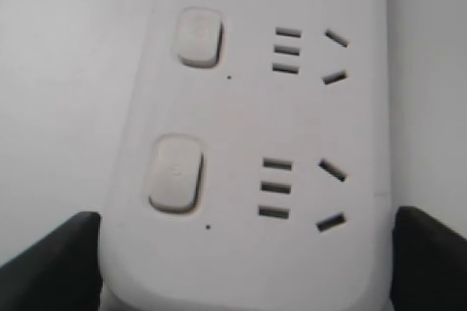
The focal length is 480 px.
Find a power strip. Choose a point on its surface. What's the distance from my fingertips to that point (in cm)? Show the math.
Where the fingertips would meet: at (248, 263), depth ≈ 12.0 cm
Power strip: at (275, 250), depth ≈ 11.0 cm
Forward = object depth - fingertip depth = 11.0 - 12.0 = -1.0 cm
Right of the fingertips ≈ 0.6 cm
Down from the fingertips ≈ -0.5 cm
Straight-line distance = √(forward² + right² + down²) = √((-1.0)² + 0.6² + (-0.5)²) = 1.3 cm
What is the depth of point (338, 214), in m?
0.12
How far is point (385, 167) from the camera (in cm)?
12.4
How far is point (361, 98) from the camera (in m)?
0.13
